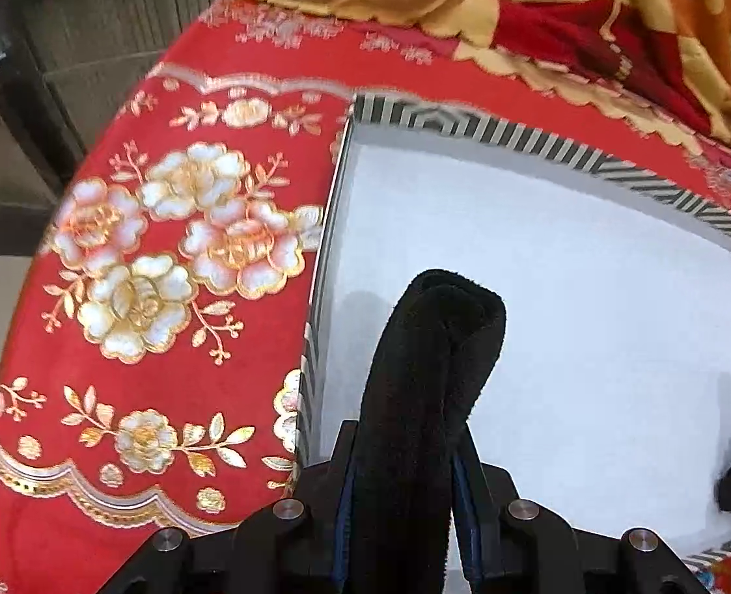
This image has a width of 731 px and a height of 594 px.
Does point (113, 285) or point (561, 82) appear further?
point (561, 82)

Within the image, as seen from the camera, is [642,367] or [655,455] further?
[642,367]

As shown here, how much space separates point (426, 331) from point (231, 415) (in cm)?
10.1

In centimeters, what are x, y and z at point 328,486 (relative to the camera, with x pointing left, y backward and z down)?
(0.9, -8.4, 4.3)

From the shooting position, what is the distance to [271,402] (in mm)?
162

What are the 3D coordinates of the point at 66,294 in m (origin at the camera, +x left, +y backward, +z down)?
(0.154, -0.165, -0.006)

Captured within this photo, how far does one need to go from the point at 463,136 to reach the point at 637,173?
0.114 meters

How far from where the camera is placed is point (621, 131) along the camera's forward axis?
0.276 m

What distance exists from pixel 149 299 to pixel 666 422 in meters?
0.280

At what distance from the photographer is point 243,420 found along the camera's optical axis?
0.518 ft

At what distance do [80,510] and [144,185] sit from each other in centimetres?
17.4

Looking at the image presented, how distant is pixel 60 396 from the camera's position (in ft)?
0.486

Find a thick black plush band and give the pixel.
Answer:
(427,409)

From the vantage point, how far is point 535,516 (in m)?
0.067

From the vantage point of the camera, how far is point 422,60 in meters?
0.275

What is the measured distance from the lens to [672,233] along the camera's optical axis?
227mm

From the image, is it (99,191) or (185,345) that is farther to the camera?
(99,191)

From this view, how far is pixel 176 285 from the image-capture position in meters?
0.180

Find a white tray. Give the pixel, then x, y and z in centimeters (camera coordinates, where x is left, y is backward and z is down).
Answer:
(603, 318), at (-12.8, -19.1, 0.9)
